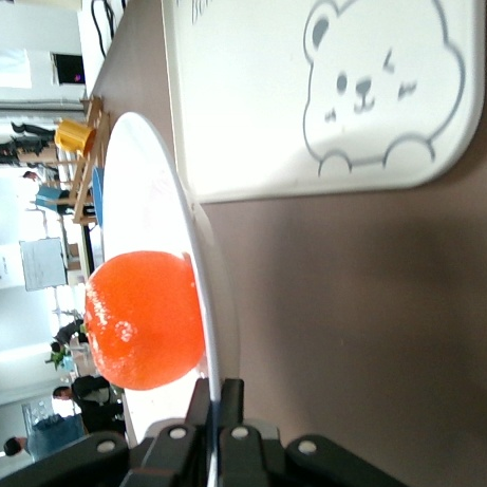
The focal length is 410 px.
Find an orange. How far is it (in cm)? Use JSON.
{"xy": [142, 317], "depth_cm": 20.3}
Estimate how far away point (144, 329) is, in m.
0.202
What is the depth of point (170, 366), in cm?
21.0
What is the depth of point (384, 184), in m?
0.205
